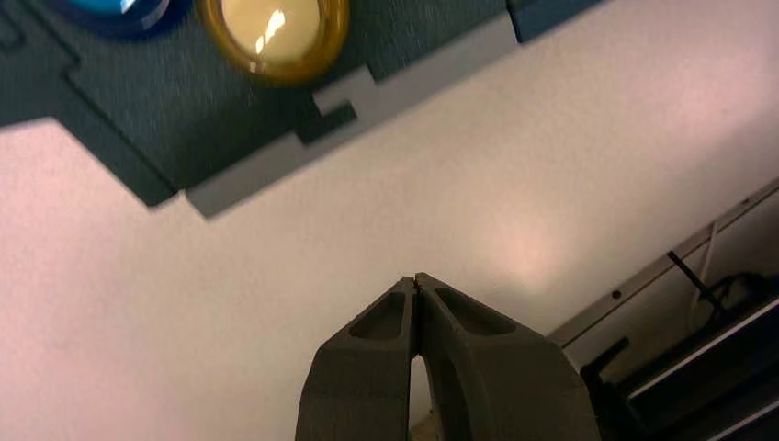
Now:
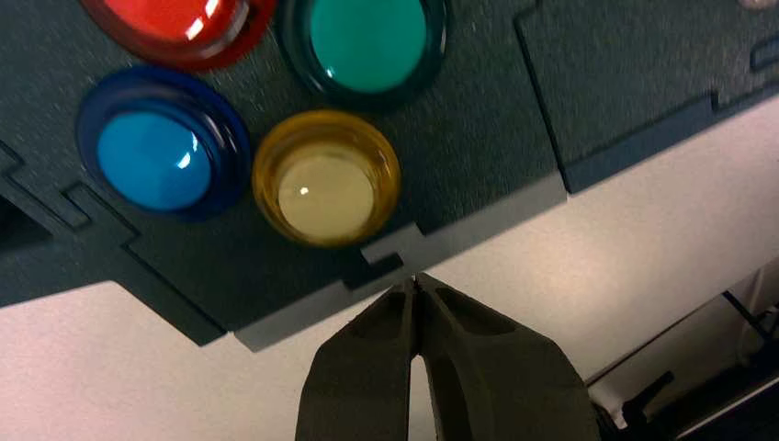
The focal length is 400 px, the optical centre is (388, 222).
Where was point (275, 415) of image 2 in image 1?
[234, 367]
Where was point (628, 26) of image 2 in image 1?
out of view
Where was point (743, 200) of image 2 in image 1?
[694, 153]
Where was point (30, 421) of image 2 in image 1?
out of view
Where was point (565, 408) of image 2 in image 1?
on the gripper
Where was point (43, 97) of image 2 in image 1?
out of view
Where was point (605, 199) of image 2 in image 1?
[565, 144]
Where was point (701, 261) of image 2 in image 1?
[655, 215]
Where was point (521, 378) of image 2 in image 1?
on the gripper
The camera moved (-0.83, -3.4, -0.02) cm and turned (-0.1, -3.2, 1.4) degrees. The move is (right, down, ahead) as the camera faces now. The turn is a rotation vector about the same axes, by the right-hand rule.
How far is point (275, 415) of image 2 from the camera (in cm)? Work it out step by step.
Same point in image 1: (234, 367)
Lens distortion: small
Without the rotation = (234, 367) rotated by (0.1, 3.2, -1.4) degrees = (263, 367)
Shift in y = 367 − 415 = -48 px
Pixels from centre = 367 − 222 = 145 px
Depth = (focal length × move down − pixels from centre × move ahead) / shift = (400 × (-3.4) − 145 × (-0.02)) / (-48) = (-1360 − (-2.9)) / (-48) = -1357.1 / (-48) = 28.3 cm
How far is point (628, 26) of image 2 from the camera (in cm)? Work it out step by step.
Same point in image 1: out of view, so can't triangulate
Depth by eye ≈ 8.5 cm
